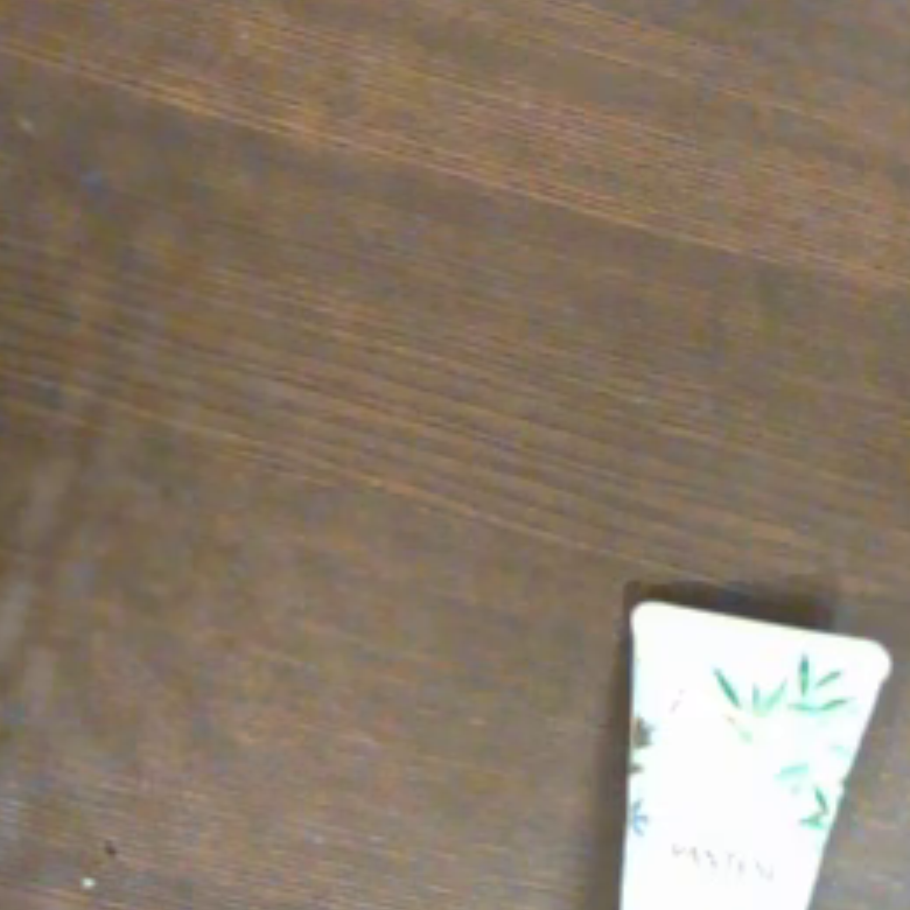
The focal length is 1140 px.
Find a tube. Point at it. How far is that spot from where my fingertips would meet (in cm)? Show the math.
Where the fingertips would meet: at (521, 800), depth: about 9.5 cm
Tube: at (750, 691), depth: about 33.5 cm
Forward = object depth - fingertip depth = 33.5 - 9.5 = 24.0 cm
Right of the fingertips: about 6.5 cm
Down from the fingertips: about 5.3 cm
Total distance = sqrt(forward^2 + right^2 + down^2) = sqrt(24.0^2 + 6.5^2 + 5.3^2) = 25.4 cm
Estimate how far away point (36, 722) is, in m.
0.351
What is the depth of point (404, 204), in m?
0.365
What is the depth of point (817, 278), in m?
0.366
